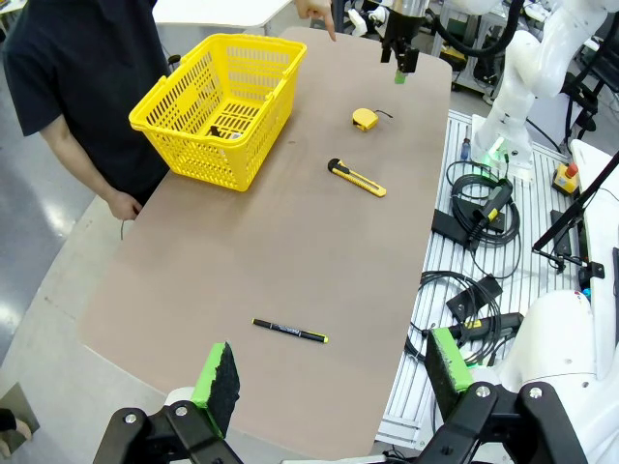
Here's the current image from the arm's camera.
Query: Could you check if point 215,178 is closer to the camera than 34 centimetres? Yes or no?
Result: no
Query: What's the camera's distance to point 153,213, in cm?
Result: 70.7 centimetres
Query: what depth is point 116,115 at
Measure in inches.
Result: 27.7 inches
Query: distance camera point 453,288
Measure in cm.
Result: 78.5 centimetres
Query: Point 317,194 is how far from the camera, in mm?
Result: 734 millimetres
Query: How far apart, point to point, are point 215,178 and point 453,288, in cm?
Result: 59.8 centimetres
